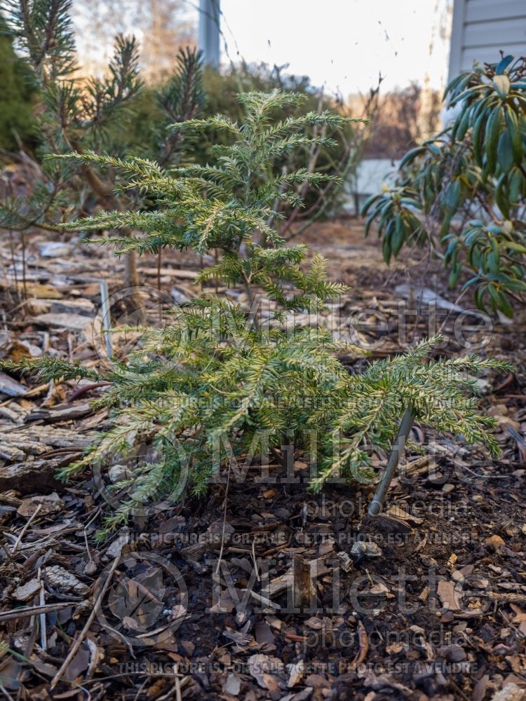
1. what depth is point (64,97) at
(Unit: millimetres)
1333 millimetres
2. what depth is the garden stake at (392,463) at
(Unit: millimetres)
1000 millimetres
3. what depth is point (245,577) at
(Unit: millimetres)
959 millimetres
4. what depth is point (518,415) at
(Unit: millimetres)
1325 millimetres
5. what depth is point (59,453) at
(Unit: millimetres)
1137 millimetres
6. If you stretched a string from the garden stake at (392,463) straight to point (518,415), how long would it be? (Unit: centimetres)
39.6 centimetres
